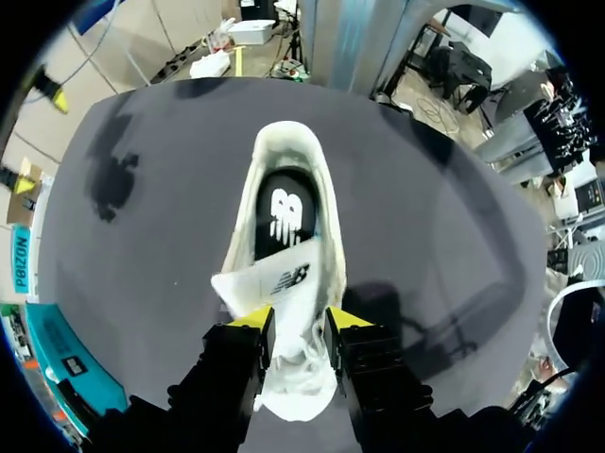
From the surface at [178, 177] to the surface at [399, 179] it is 31 centimeters.
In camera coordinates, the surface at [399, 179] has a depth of 25 centimeters.
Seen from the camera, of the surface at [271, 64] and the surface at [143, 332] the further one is the surface at [271, 64].
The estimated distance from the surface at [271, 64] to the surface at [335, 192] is 175 centimeters.
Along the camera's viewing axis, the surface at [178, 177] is 24 centimeters out.
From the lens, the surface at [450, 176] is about 25 centimeters away.
